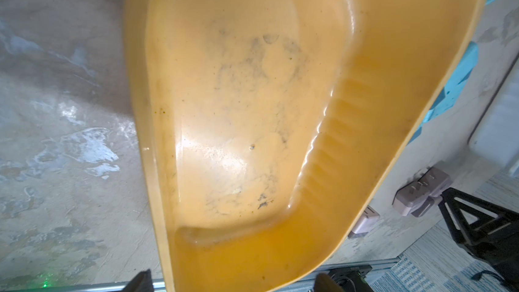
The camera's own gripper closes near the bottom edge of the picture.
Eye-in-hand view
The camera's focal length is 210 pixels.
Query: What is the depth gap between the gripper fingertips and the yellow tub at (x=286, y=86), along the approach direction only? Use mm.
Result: 99 millimeters
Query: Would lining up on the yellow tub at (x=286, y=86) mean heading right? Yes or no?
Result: yes
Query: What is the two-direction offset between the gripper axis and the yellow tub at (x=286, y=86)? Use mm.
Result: right: 36 millimeters and up: 70 millimeters
